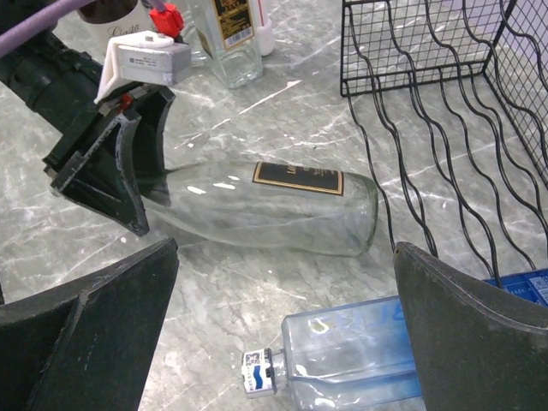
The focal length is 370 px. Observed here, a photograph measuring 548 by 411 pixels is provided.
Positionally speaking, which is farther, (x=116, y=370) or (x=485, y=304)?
(x=116, y=370)

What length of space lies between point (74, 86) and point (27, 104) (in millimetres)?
40

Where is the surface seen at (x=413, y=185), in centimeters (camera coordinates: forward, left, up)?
(40.8, -15.7, 2.3)

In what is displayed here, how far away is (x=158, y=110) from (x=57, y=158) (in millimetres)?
92

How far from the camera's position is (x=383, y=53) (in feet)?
1.720

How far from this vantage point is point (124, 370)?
110mm

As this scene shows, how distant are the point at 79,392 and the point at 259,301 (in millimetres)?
290

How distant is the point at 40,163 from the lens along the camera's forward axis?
0.502 m

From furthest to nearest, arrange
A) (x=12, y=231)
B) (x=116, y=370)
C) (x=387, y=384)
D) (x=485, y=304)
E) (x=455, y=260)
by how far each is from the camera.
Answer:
1. (x=12, y=231)
2. (x=455, y=260)
3. (x=387, y=384)
4. (x=116, y=370)
5. (x=485, y=304)

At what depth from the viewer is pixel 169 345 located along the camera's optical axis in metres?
0.364

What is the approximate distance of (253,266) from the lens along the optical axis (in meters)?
0.391

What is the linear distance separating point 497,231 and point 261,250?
0.812ft

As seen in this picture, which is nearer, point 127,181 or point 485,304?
point 485,304

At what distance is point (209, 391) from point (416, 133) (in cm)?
36.4

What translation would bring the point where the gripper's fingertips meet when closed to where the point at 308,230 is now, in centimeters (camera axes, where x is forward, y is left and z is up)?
(18.1, -2.7, -0.5)

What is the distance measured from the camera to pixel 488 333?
71 millimetres

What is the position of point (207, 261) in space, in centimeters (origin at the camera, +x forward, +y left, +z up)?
(40.1, 7.0, -6.0)

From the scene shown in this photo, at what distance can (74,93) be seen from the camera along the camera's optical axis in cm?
30.3

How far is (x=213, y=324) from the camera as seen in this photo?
1.204 feet

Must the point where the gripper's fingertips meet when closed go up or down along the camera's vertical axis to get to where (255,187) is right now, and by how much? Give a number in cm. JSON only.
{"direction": "up", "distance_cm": 3.3}

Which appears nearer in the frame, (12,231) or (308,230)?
(308,230)

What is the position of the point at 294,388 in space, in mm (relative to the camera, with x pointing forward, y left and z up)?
(257, -14, -127)

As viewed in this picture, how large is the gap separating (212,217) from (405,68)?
1.156 ft

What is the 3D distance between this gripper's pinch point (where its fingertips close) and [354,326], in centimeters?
15.9

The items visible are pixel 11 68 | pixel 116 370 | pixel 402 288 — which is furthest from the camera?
pixel 11 68

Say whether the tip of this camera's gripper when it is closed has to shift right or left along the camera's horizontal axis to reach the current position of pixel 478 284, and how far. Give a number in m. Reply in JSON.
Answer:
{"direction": "right", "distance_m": 0.049}

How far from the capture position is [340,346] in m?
0.269
